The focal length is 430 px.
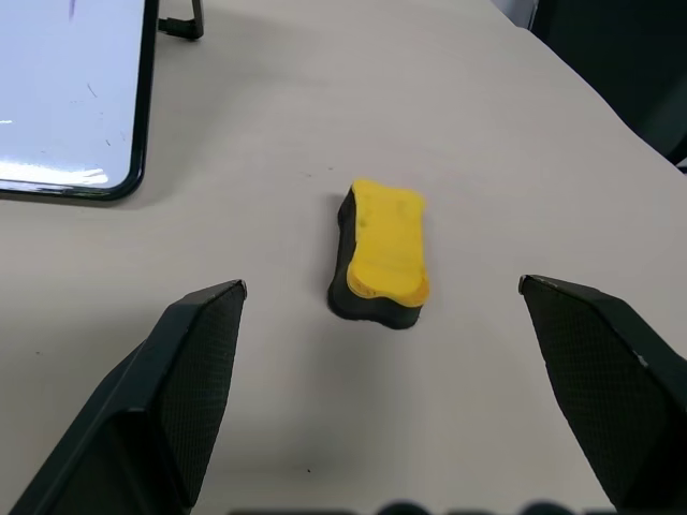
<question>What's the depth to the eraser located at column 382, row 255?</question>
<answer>~14.6 cm</answer>
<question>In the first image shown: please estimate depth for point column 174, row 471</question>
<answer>~6.3 cm</answer>
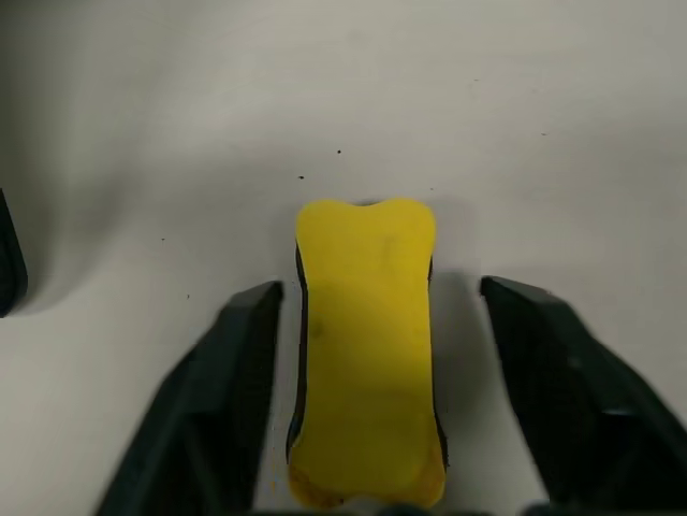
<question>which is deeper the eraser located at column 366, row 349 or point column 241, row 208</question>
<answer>Point column 241, row 208</answer>
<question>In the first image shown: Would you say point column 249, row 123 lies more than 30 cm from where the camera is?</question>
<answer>No</answer>
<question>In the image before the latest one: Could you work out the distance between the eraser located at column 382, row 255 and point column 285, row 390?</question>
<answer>~5.5 cm</answer>
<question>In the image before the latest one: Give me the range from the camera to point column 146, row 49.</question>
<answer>~17.0 cm</answer>
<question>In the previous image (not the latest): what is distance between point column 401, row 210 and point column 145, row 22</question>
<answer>~12.9 cm</answer>
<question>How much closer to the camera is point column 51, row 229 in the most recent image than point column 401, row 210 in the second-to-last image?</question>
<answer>4.4 cm</answer>
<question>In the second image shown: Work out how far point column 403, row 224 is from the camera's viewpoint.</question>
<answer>~10.5 cm</answer>
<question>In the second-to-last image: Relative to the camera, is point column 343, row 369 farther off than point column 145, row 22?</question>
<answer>No</answer>
